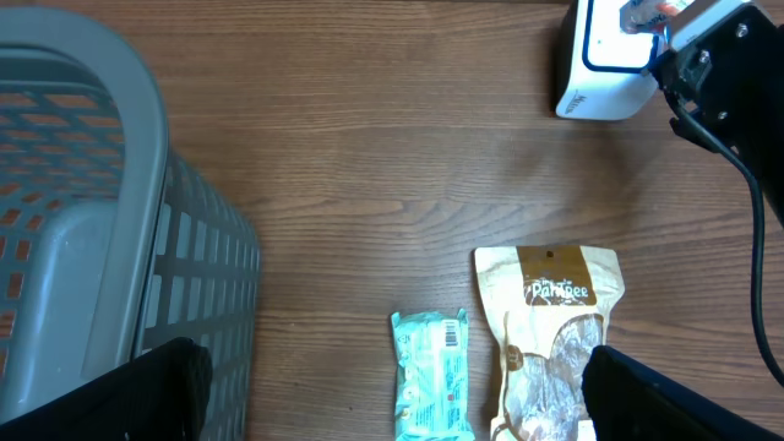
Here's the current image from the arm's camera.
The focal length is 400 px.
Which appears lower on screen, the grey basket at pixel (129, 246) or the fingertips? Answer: the fingertips
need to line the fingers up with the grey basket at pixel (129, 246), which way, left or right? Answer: left
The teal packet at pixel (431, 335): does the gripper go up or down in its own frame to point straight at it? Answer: down
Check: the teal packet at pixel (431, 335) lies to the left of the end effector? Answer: no
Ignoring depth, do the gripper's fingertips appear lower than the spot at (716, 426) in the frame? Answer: no
